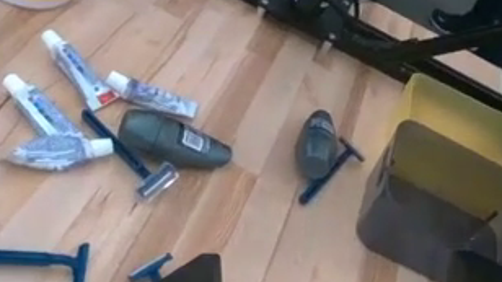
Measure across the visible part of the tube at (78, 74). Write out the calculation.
Actual size ≈ 10.4 cm
Edge pixels: (42, 34), (105, 104)
Size in the image = √((105 - 42)² + (104 - 34)²) = 94 px
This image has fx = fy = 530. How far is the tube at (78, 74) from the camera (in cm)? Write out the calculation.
Depth = focal length × actual size / size in the image = 530 × 10.4 / 94 = 58.6 cm
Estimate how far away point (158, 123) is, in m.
0.52
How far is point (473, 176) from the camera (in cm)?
62.9
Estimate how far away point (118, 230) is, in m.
0.48
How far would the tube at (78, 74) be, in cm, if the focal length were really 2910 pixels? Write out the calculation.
Depth = focal length × actual size / size in the image = 2910 × 10.4 / 94 = 322.0 cm
